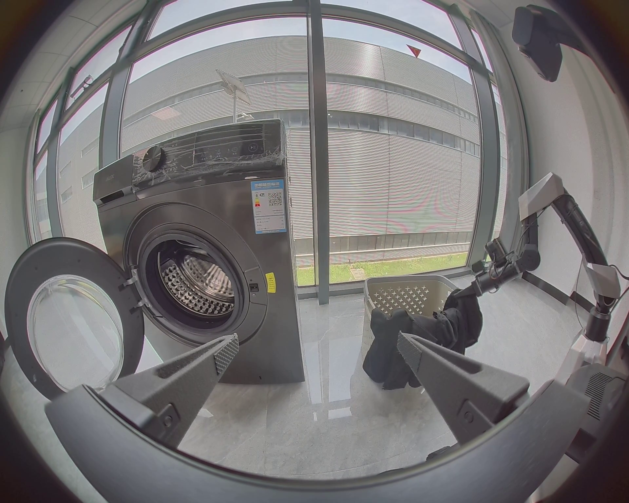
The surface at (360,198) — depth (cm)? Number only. 100
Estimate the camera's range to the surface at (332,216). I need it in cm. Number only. 102
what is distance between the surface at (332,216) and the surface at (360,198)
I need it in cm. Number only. 21
